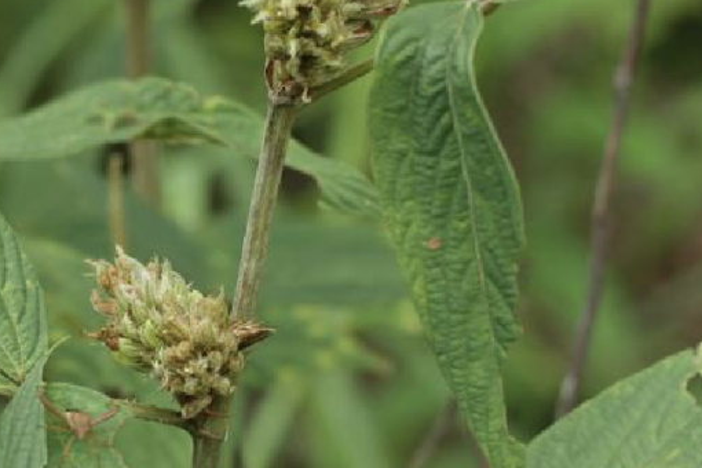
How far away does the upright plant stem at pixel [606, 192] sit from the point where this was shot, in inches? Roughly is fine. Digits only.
21
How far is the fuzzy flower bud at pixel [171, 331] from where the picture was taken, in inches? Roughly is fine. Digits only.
14
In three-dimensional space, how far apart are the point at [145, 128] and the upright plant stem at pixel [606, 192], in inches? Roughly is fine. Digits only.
5
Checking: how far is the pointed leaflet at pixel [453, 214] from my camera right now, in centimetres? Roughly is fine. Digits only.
34
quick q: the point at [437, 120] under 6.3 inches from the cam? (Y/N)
N
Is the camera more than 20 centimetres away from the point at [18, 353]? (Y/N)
Y
